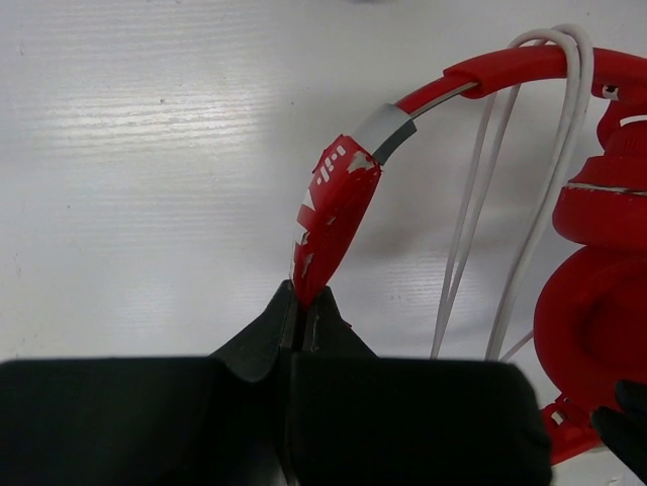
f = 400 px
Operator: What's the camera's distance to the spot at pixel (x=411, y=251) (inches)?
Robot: 11.2 in
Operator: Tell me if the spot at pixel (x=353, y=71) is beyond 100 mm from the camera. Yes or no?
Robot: Yes
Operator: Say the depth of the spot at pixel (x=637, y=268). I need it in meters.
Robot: 0.153 m
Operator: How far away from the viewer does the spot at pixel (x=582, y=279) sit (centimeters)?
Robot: 16.7 cm
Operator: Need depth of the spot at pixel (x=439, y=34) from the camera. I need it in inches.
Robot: 9.6 in
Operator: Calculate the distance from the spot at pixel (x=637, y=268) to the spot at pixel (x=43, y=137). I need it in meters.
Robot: 0.311 m
